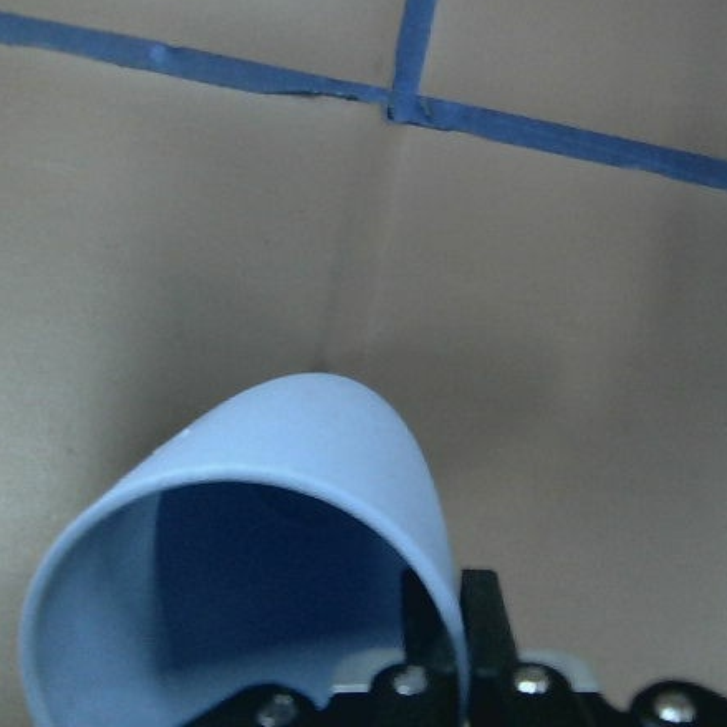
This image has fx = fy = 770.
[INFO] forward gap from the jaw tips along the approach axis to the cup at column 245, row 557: 5.0 centimetres
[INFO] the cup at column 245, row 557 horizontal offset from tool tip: left 5.5 centimetres
